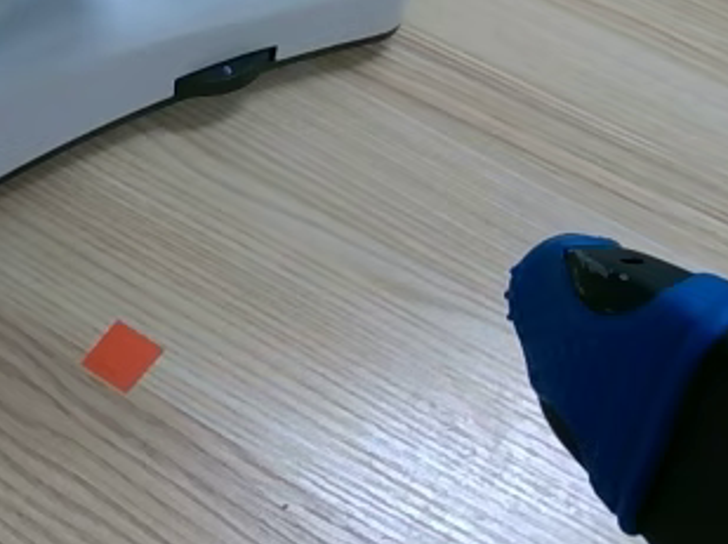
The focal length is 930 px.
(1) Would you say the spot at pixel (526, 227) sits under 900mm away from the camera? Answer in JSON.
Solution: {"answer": true}
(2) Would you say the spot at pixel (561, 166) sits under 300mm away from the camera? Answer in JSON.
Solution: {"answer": false}
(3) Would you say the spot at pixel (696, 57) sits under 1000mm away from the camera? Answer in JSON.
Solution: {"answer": true}
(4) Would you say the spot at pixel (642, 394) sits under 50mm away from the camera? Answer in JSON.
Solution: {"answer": false}
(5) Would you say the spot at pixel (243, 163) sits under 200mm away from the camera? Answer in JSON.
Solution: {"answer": false}
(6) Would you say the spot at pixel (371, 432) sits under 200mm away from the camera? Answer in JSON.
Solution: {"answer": false}
